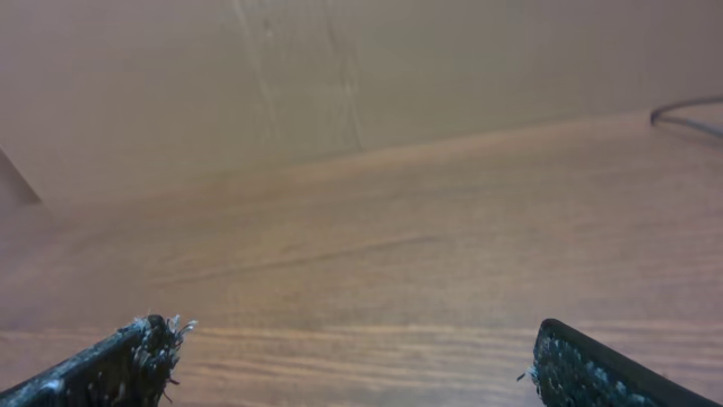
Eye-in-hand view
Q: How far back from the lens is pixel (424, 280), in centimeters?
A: Looks like 33.8 cm.
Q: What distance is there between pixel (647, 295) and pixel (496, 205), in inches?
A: Looks like 6.6 in.
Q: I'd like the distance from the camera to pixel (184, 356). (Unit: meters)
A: I'd say 0.333 m.
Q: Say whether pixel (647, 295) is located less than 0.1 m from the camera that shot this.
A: no
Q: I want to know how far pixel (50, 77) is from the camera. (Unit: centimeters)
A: 69.3 cm.
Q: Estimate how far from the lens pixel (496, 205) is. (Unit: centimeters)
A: Roughly 41.0 cm.
